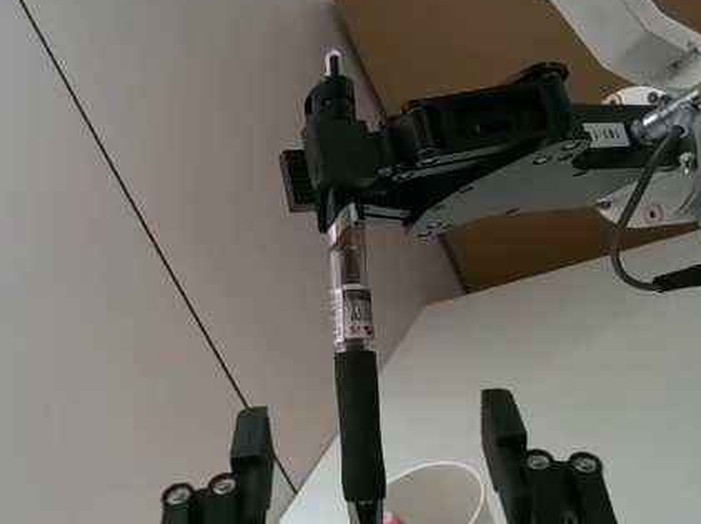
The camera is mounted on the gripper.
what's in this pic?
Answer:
A wrist-camera view of a robot arm's black gripper holding a pen upright, with another gripper's two open fingers at the bottom edge and a pale round container behind.
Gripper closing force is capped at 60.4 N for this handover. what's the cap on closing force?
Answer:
60.4 N
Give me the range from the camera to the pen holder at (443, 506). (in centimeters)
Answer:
42.9 cm
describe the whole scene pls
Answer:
A robot arm reaches in from the right, its black gripper clamped on a pen with a clear barrel and a black grip. Two black gripper fingers stand open at the bottom of the frame, with the rim of a pale container between them. Behind are plain whitish and grey surfaces, a brown area at the top and a thin dark line running diagonally on the left.
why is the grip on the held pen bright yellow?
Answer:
It isn't, the grip is black.
